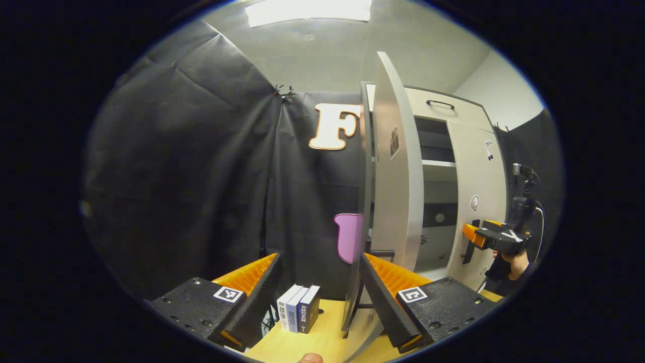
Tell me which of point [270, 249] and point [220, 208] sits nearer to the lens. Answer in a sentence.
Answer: The closer one is point [220, 208].
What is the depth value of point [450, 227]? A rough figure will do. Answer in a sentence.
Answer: Point [450, 227] sits about 53 centimeters away.
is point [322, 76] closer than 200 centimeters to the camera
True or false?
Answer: true
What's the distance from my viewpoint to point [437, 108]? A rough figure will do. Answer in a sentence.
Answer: I'd estimate 36 centimeters.
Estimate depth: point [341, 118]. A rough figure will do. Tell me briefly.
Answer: 71 centimeters, roughly.
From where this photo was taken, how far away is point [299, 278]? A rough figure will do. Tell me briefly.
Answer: Looks like 65 centimeters.
